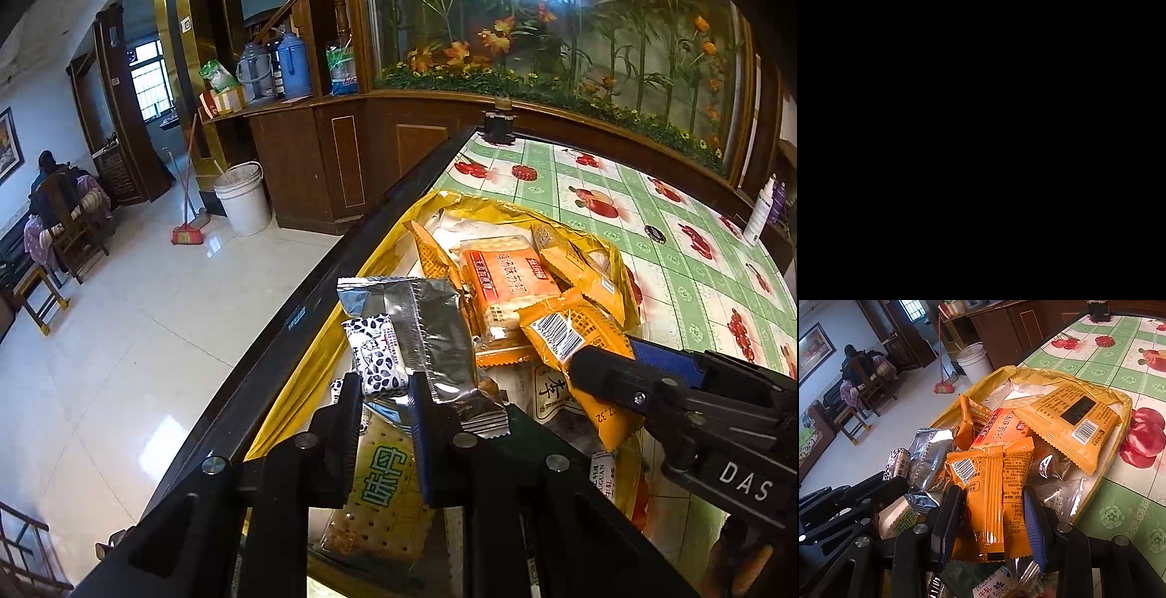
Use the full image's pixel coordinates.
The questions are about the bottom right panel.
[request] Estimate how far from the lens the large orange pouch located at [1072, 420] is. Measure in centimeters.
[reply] about 15.0 centimeters
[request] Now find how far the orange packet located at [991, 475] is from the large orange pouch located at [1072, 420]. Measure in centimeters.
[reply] about 8.3 centimeters
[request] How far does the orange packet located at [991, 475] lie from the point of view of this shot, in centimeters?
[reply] about 12.2 centimeters
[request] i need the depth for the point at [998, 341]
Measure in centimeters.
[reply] about 142.0 centimeters
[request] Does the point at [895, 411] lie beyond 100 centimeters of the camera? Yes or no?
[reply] yes
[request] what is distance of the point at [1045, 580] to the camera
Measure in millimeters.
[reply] about 123 millimeters
